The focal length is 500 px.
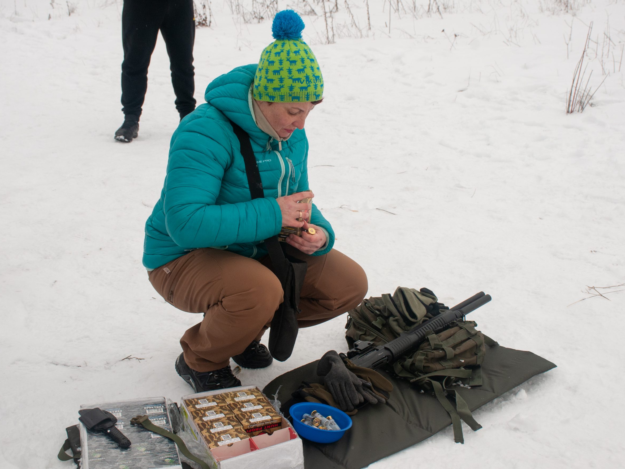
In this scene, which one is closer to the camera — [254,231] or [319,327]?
[254,231]

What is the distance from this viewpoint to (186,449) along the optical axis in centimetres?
156

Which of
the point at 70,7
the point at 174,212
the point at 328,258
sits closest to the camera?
the point at 174,212

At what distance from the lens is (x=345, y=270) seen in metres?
2.22

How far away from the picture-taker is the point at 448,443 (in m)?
1.89

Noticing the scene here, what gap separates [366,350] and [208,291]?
814 mm

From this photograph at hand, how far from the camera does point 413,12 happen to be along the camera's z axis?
27.0 ft

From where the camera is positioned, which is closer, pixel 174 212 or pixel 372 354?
pixel 174 212

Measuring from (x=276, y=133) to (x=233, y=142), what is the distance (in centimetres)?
17

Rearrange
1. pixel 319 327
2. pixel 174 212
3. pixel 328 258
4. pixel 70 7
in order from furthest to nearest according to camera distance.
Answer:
pixel 70 7 > pixel 319 327 > pixel 328 258 > pixel 174 212

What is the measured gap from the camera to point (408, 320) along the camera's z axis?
2.46 metres

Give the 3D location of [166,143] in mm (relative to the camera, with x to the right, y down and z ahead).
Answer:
(-1359, -851, 4725)

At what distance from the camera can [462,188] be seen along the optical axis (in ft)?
13.5

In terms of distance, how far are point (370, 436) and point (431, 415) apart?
284 millimetres

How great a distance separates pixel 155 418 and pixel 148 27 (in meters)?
3.45

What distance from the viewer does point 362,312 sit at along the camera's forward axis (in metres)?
2.54

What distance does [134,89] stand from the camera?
4.44 metres

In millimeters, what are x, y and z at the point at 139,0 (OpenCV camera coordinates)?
(-1386, -1880, 4073)

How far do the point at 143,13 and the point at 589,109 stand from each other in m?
4.20

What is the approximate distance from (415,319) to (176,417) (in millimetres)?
1181

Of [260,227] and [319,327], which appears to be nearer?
[260,227]

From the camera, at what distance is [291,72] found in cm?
178

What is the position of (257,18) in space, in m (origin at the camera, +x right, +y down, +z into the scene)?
(-0.91, -3.56, 8.34)
